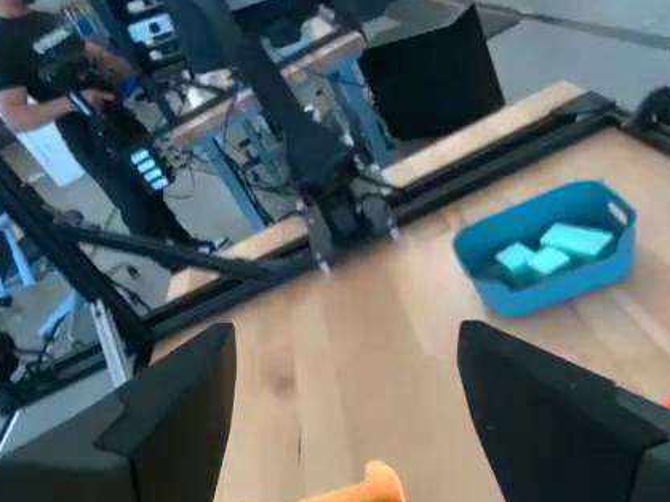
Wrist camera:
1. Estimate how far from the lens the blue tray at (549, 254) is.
0.504 meters
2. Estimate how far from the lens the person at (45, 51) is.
1.670 meters
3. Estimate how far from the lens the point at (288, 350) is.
0.615 meters
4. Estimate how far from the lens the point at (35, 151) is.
4.347 meters
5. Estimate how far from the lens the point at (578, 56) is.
2.747 meters
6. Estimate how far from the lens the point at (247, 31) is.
0.314 meters
